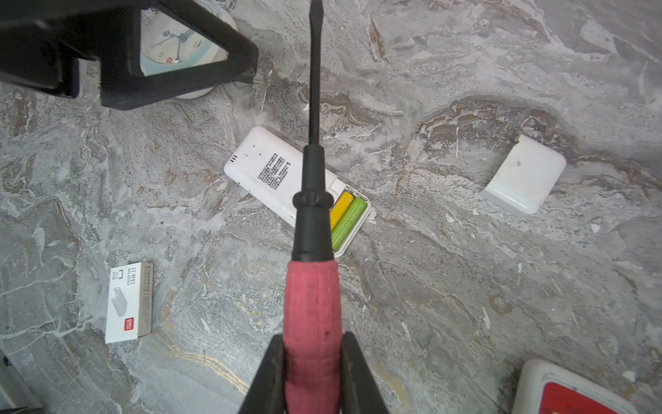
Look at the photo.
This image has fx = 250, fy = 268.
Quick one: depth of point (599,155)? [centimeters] Roughly 20.5 centimetres.
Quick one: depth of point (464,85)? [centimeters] Roughly 23.3 centimetres.
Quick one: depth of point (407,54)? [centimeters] Roughly 24.8 centimetres.
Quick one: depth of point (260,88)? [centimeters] Roughly 25.5 centimetres.
